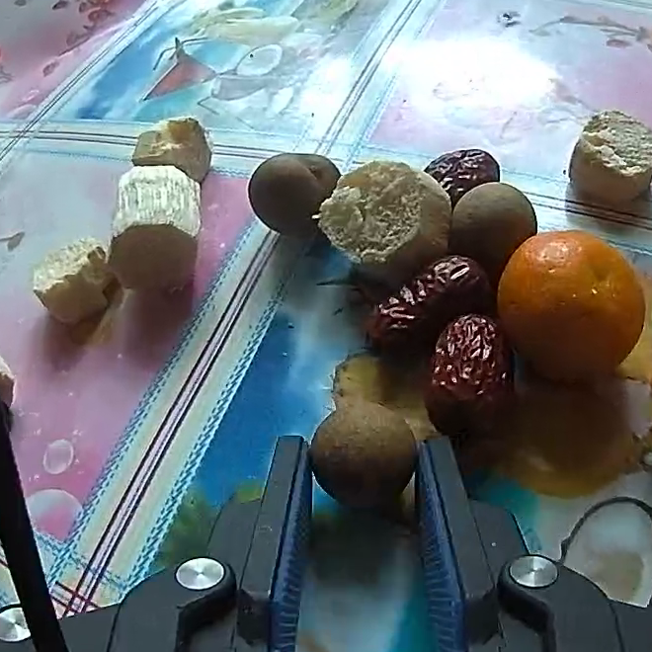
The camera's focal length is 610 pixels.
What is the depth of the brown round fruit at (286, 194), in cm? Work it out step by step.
True size ≈ 2.2 cm
Edge pixels: (272, 229), (304, 153)
Size in the image = √((304 − 272)² + (229 − 153)²) = 82 px
Depth = focal length × true size ÷ size in the image = 610 × 2.2 ÷ 82 = 16.4 cm
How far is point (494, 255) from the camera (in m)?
0.143
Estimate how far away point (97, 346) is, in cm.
16.1
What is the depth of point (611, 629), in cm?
6.4
